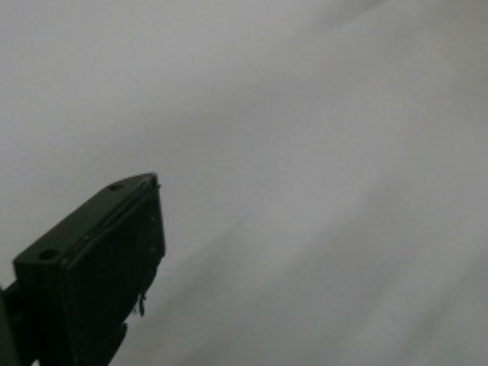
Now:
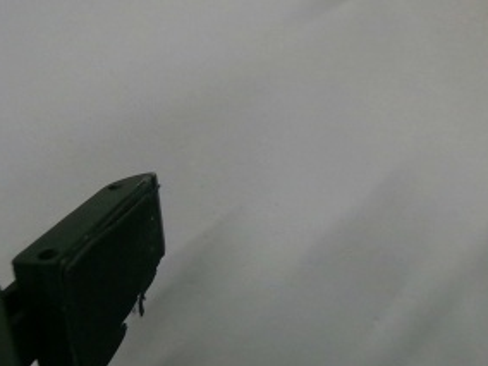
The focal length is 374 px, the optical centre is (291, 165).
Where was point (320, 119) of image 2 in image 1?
[336, 128]
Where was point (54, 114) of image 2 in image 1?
[82, 121]
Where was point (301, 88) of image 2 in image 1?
[317, 98]
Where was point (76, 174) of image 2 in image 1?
[104, 178]
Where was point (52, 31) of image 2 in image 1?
[80, 43]
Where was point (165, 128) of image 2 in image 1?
[188, 135]
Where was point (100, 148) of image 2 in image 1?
[127, 154]
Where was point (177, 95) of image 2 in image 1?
[199, 104]
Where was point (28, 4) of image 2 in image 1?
[57, 17]
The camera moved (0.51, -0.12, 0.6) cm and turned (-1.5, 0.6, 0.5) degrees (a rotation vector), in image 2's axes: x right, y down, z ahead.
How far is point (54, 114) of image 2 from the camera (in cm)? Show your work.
In image 1: (82, 121)
Lens distortion: small
With the camera's turn undone = (82, 121) rotated by (1.5, -0.6, -0.5) degrees = (76, 113)
Shift in x = 76 − 54 = 22 px
Pixels from centre = 76 − 291 = -215 px
Depth = (focal length × move right − pixels from centre × move ahead) ÷ shift = (374 × 0.51 − (-215) × 0.6) ÷ 22 = (190.74 − (-129)) ÷ 22 = 319.74 ÷ 22 = 14.5 cm
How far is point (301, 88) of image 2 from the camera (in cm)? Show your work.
In image 1: (317, 98)
Lens distortion: small
With the camera's turn undone = (317, 98) rotated by (1.5, -0.6, -0.5) degrees = (313, 88)
Shift in x = 313 − 301 = 12 px
Pixels from centre = 313 − 291 = 22 px
Depth = (focal length × move right − pixels from centre × move ahead) ÷ shift = (374 × 0.51 − 22 × 0.6) ÷ 12 = (190.74 − 13.2) ÷ 12 = 177.54 ÷ 12 = 14.8 cm
